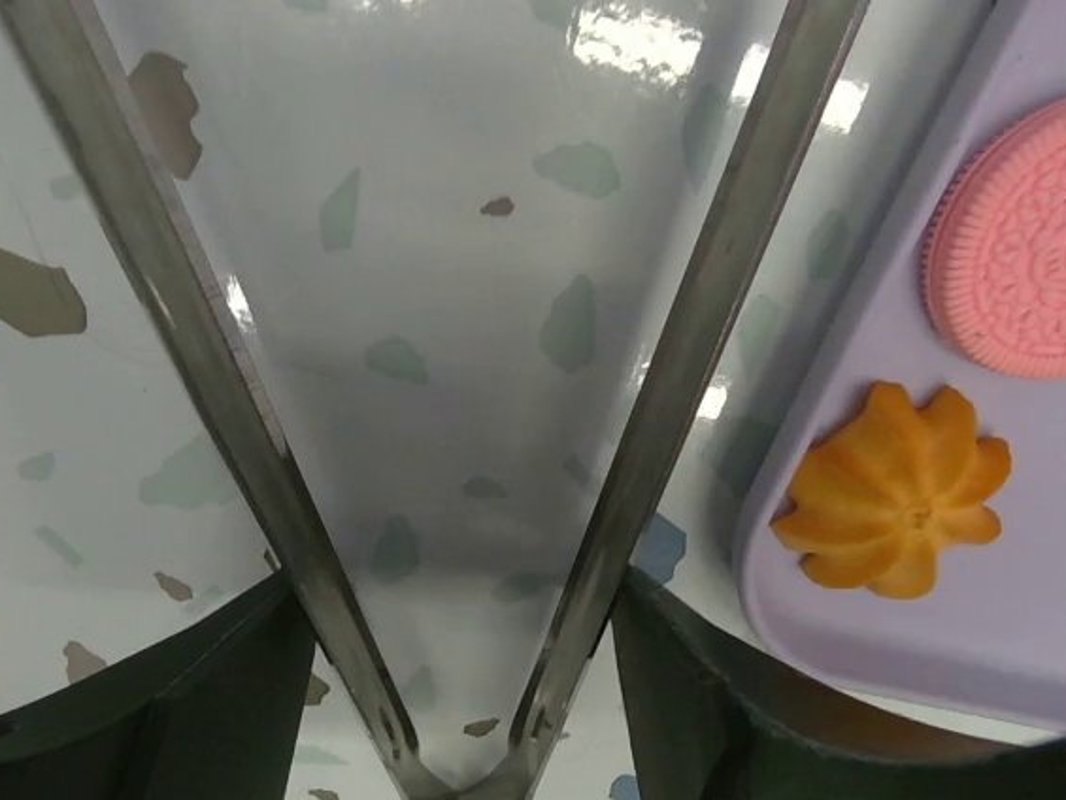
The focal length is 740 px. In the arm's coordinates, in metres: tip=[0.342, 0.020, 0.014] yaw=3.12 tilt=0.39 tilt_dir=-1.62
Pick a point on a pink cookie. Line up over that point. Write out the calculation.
Pink cookie: pixel (1019, 236)
Going straight down, the gripper lands at: (462, 572)
Gap right in the picture ≈ 0.089 m
Gap up in the picture ≈ 0.070 m
Picture right, in the arm's axes = (cos(yaw), sin(yaw)) = (cos(3.12), sin(3.12)) = (-1.000, 0.022)
Picture up, in the arm's axes = (-sin(yaw), cos(yaw)) = (-0.022, -1.000)
Move = gap right × picture right + gap up × picture up = 0.089 × (-1.000, 0.022) + 0.070 × (-0.022, -1.000) = (-0.091, -0.068) m
Target = tip + move = (0.342, 0.020) + (-0.091, -0.068) = (0.251, -0.048) m
Length of the move = √((-0.091)² + (-0.068)²) = 0.114 m
Lined up before moving (within 0.02 m)? 0.114 ≥ 0.02, so no
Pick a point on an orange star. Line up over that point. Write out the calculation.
Orange star: pixel (897, 491)
Going straight down, the gripper lands at: (462, 572)
Gap right in the picture ≈ 0.078 m
Gap up in the picture ≈ 0.026 m
Picture right, in the arm's axes = (cos(yaw), sin(yaw)) = (cos(3.12), sin(3.12)) = (-1.000, 0.022)
Picture up, in the arm's axes = (-sin(yaw), cos(yaw)) = (-0.022, -1.000)
Move = gap right × picture right + gap up × picture up = 0.078 × (-1.000, 0.022) + 0.026 × (-0.022, -1.000) = (-0.079, -0.024) m
Target = tip + move = (0.342, 0.020) + (-0.079, -0.024) = (0.263, -0.004) m
Length of the move = √((-0.079)² + (-0.024)²) = 0.083 m
Lined up before moving (within 0.02 m)? 0.083 ≥ 0.02, so no
